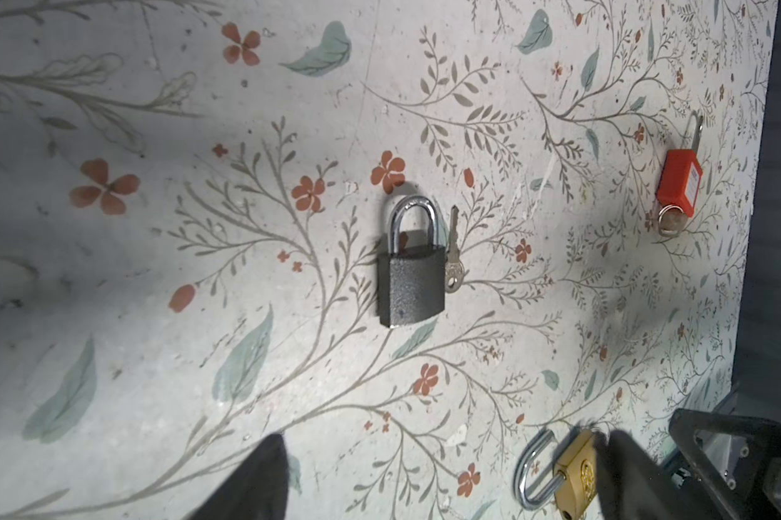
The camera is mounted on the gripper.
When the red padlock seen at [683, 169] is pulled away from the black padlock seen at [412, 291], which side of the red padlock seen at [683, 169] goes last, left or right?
left
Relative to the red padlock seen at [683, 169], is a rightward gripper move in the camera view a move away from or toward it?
toward
